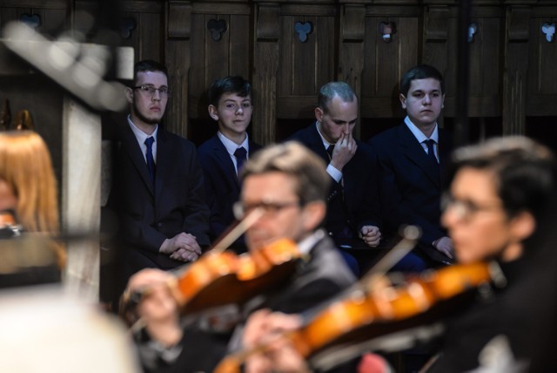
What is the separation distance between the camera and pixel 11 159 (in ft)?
25.8

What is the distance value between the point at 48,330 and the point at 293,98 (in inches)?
337

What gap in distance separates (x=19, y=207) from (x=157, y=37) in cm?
540

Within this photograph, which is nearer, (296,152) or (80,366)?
(80,366)

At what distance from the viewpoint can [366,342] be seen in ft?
19.5

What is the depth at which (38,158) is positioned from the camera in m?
7.89

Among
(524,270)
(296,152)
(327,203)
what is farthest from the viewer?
(327,203)

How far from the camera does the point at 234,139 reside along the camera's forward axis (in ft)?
40.8

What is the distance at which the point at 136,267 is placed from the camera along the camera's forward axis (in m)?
11.5

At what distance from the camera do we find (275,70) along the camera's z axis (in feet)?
42.9

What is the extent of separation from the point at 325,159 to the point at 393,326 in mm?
6635

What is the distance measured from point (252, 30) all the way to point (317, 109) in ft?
2.62

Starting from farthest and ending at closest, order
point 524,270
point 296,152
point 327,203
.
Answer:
point 327,203
point 296,152
point 524,270

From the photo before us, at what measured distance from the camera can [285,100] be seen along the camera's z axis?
1332cm

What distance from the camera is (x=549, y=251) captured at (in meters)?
5.86

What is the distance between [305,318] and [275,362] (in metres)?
0.24

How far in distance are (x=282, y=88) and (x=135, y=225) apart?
195 cm

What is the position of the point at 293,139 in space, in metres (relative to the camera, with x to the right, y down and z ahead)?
(0.08, -0.24, 12.50)

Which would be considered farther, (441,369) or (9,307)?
(441,369)

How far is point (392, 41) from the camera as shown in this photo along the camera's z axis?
1348 cm

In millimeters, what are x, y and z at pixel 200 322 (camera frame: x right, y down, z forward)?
(-219, 382, 6824)

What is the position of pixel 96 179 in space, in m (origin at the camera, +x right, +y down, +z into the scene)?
(-0.63, -0.02, 8.42)

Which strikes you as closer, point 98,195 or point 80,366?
point 80,366
